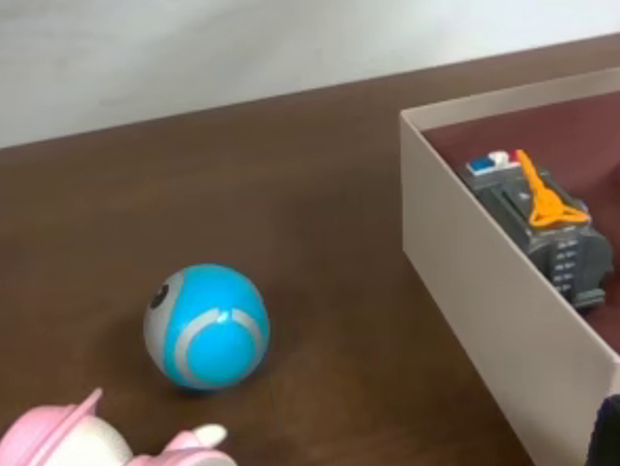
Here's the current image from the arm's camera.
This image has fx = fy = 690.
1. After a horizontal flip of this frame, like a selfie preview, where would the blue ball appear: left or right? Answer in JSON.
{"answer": "right"}
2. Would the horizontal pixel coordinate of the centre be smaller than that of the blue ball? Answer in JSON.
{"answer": "no"}
